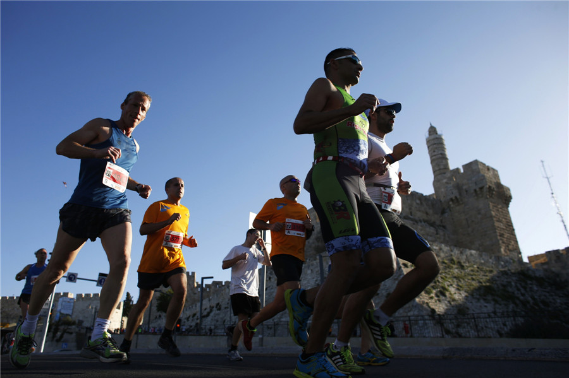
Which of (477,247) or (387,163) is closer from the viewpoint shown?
(387,163)

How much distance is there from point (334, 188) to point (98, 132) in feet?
7.02

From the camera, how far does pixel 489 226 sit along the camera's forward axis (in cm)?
3216

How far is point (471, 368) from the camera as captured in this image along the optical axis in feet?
9.45

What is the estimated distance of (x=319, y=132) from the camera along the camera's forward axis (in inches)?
106

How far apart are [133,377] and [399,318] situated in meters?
14.9

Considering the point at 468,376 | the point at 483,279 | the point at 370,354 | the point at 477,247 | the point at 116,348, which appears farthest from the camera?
the point at 477,247

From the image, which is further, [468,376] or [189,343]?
[189,343]

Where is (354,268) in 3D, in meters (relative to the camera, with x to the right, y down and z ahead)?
(0.42, 0.48, 2.26)

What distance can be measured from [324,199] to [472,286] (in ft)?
66.3

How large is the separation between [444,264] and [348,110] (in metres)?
20.7

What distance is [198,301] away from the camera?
42094 millimetres

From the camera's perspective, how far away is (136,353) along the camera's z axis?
24.3 ft

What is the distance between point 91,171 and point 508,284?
23.6m

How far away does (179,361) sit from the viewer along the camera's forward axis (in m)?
4.33

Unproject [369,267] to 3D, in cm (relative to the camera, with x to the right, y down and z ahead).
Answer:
(57, 53, 252)

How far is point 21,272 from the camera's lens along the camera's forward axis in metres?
8.09

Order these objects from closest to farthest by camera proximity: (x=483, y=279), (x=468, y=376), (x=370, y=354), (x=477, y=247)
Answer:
1. (x=468, y=376)
2. (x=370, y=354)
3. (x=483, y=279)
4. (x=477, y=247)

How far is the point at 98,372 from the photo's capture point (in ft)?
9.43

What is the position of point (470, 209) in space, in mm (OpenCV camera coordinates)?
(16603, 1860, 33750)

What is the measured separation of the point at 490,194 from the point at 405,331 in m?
23.4

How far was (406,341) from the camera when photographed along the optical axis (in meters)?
12.4

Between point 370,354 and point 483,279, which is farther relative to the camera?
point 483,279
